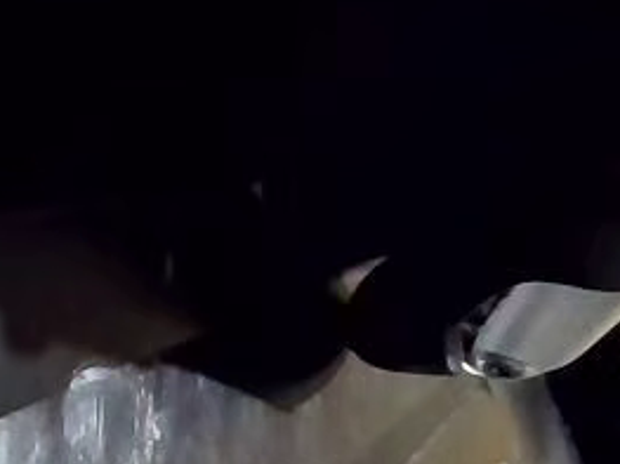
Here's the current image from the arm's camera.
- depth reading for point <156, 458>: 7.2 centimetres.
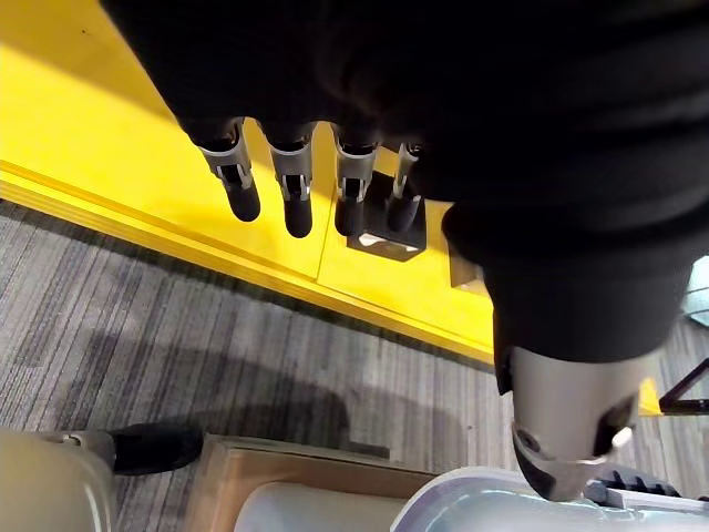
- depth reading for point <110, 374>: 47.4 centimetres.
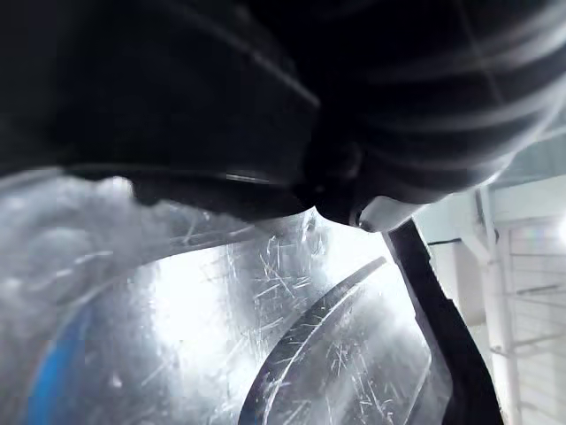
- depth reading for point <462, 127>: 5.2 centimetres.
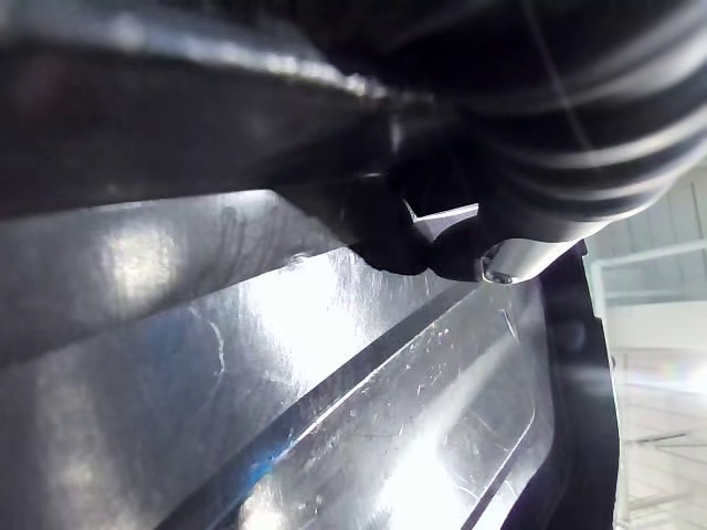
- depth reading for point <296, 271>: 8.8 centimetres.
